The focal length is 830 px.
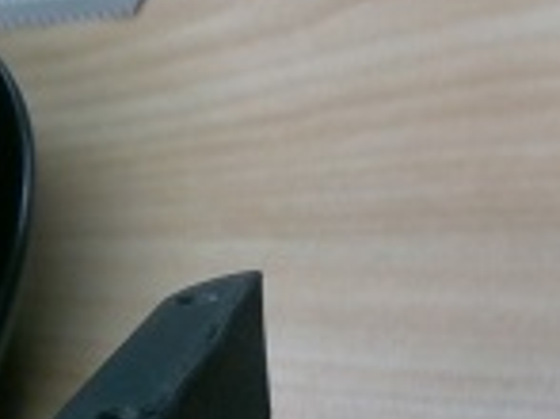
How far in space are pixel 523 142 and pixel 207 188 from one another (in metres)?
0.069

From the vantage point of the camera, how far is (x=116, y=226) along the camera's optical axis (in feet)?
0.622

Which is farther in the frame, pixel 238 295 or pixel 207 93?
pixel 207 93

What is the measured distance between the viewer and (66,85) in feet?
0.756

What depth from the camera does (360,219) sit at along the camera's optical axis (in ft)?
0.540

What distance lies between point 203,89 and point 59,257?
0.052 meters

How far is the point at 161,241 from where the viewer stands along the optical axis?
0.595 ft

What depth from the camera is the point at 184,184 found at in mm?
190

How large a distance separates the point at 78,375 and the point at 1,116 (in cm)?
5.1

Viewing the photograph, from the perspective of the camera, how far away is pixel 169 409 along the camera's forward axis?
7.2 centimetres

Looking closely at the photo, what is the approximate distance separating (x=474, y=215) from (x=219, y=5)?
10.5 centimetres

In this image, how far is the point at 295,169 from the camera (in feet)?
0.591

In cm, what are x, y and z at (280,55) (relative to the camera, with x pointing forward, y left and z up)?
(20.7, -0.1, 3.7)

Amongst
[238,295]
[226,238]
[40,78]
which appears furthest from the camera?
[40,78]

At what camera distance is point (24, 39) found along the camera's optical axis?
25.2 centimetres

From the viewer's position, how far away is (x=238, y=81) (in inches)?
8.11

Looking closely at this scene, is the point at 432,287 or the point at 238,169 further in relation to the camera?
the point at 238,169

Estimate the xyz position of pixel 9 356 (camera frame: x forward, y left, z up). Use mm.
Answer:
(177, 53, -30)

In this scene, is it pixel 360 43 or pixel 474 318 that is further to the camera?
pixel 360 43

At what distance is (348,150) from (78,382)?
0.231 ft

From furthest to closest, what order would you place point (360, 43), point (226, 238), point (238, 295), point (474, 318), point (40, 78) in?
point (40, 78) > point (360, 43) > point (226, 238) > point (474, 318) > point (238, 295)

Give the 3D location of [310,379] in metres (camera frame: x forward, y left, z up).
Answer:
(0.146, -0.006, -0.030)
